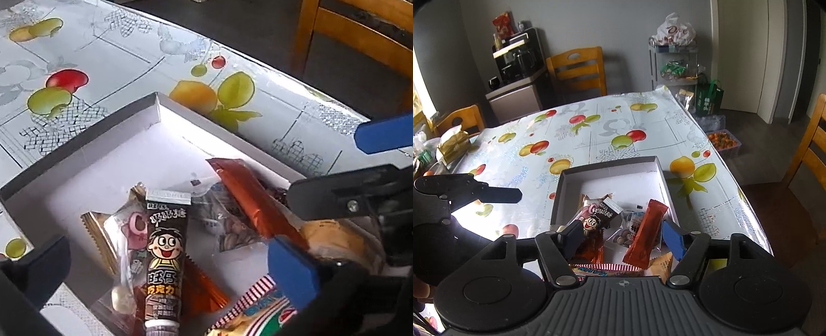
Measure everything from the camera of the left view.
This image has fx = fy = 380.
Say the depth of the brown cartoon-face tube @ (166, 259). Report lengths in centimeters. 25.2 centimeters
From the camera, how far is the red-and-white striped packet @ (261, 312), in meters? 0.210 meters
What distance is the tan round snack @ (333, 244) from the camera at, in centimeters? 26.7 centimeters
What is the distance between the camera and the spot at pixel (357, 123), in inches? 15.2 inches
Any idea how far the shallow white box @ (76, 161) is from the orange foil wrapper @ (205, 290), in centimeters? 16.9 centimeters
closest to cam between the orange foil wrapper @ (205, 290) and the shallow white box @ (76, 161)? the orange foil wrapper
